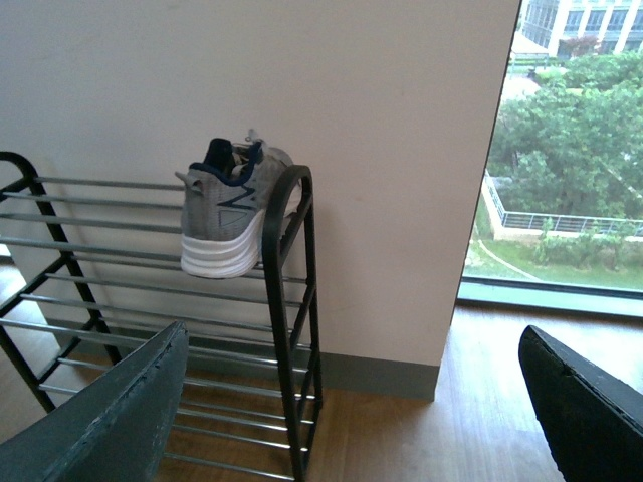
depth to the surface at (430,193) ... 575 mm
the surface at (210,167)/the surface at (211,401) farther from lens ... the surface at (211,401)
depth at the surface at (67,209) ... 689 mm
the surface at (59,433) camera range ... 63 mm
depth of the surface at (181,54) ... 519 mm
